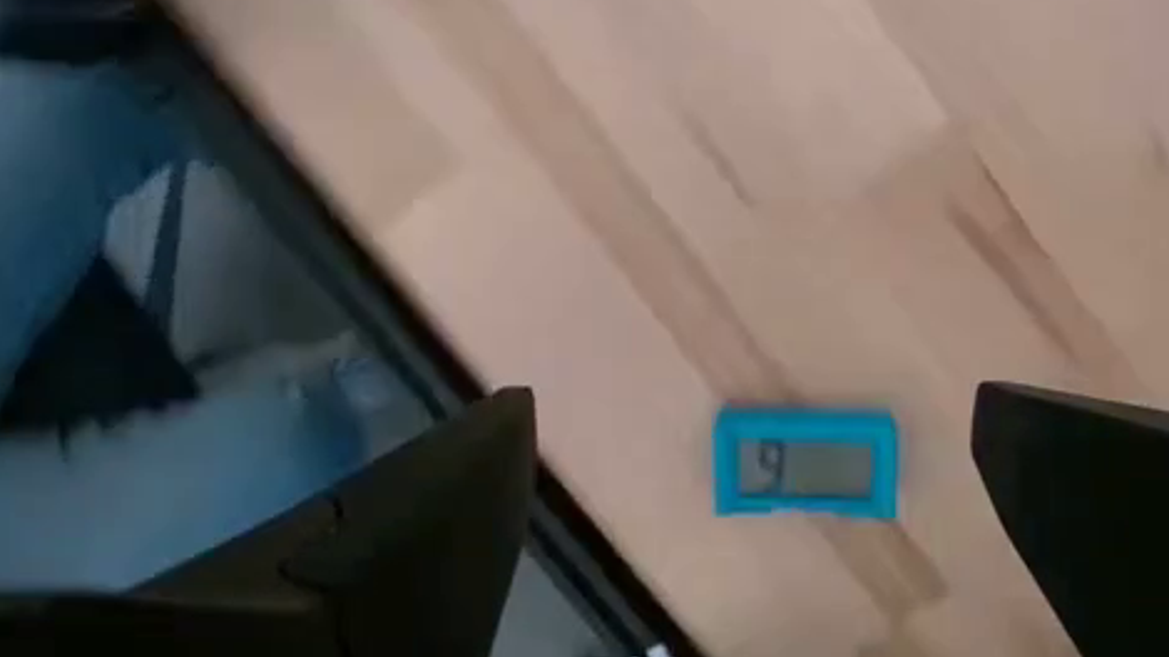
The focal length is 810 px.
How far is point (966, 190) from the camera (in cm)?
26.3
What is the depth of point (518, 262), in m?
0.290
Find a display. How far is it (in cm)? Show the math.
Position in the image: (809, 464)
Opposite edges: (711, 459), (898, 464)
Size in pixels = sqrt((898 - 711)^2 + (464 - 459)^2) = 187 px
Actual size: about 6.3 cm
Depth = focal length * actual size / size in pixels = 810 * 6.3 / 187 = 27.3 cm
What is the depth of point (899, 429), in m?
0.285
